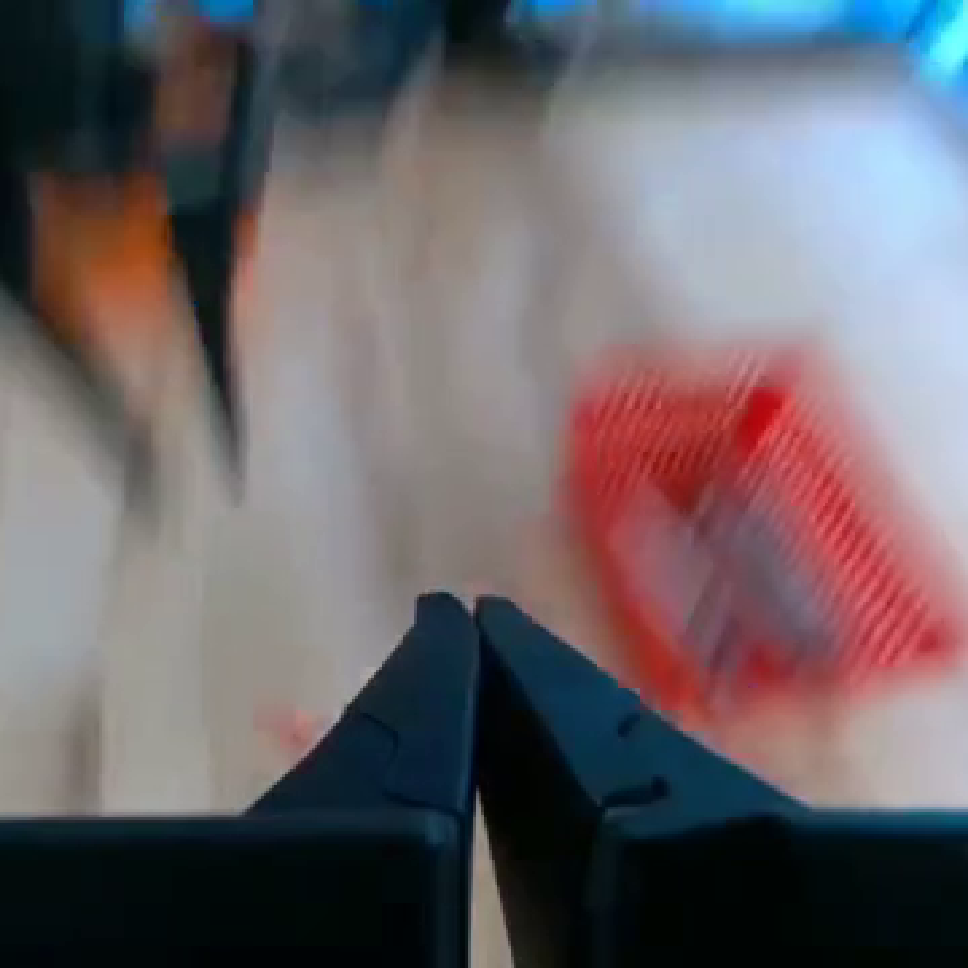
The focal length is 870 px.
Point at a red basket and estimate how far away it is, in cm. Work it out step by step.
Position in the image: (773, 587)
Opposite edges: (685, 357), (818, 692)
Size in pixels = √((818 - 685)² + (692 - 357)²) = 360 px
True size ≈ 15.0 cm
Depth = focal length · true size / size in pixels = 870 · 15.0 / 360 = 36.2 cm
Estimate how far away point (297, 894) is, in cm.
3.4
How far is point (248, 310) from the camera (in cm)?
43.8
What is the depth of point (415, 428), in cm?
40.2
